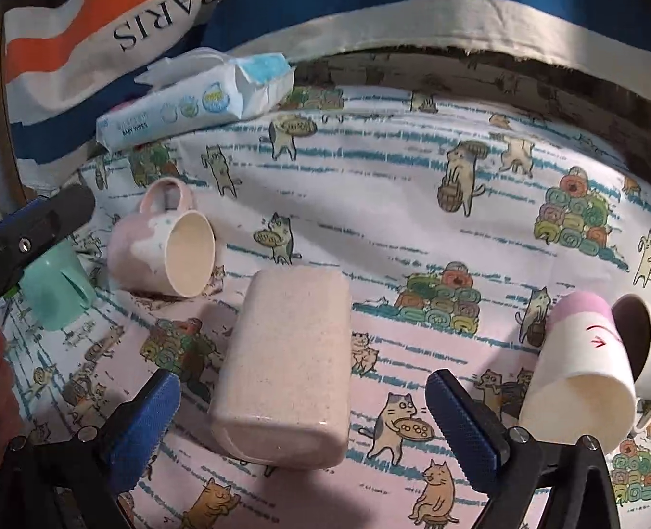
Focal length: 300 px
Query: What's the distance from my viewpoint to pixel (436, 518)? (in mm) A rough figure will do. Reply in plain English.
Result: I'd estimate 104 mm.
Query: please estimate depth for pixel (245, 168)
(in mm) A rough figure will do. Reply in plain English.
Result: Somewhere near 230 mm.
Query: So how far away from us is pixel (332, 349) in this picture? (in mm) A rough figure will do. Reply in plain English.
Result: I'd estimate 133 mm.
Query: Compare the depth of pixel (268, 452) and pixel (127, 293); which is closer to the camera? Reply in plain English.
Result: That would be pixel (268, 452).
